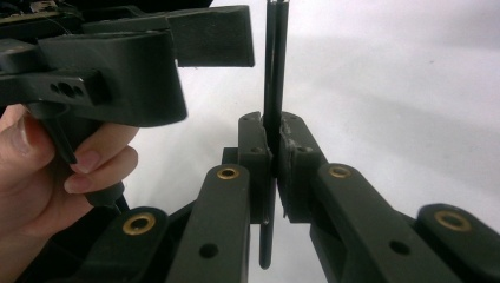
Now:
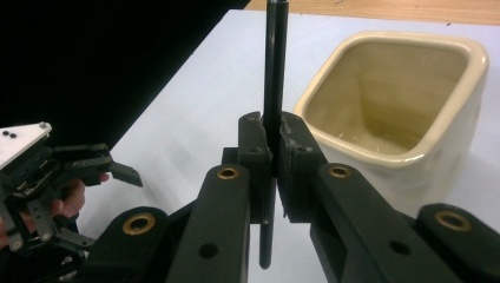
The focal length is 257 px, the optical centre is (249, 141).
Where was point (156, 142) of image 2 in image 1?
[197, 74]
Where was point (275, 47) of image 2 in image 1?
moved
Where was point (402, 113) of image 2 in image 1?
out of view
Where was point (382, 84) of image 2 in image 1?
out of view
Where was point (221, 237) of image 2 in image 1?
on the gripper
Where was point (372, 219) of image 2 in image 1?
on the gripper
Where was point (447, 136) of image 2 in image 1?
out of view
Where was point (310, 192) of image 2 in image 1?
on the gripper
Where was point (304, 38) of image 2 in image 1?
out of view
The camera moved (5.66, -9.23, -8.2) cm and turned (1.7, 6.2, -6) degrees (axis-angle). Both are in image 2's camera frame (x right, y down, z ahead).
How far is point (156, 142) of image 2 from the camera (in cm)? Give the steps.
Match in image 1: (197, 74)
Lens distortion: small
Corrected for the turn = (197, 74) rotated by (-1.7, -6.2, 6) degrees = (175, 74)
Shift in y = 74 - 142 = -68 px
Pixels from centre = 74 - 141 = -67 px
Depth = (focal length * move down - pixels from centre * move ahead) / shift = (257 * (-9.23) - (-67) * (-8.2)) / (-68) = (-2372.11 - 549.4) / (-68) = -2921.51 / (-68) = 43.0 cm
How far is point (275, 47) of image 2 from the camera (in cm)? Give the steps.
Match in image 1: it moved, so can't triangulate
Depth by eye ≈ 8.7 cm
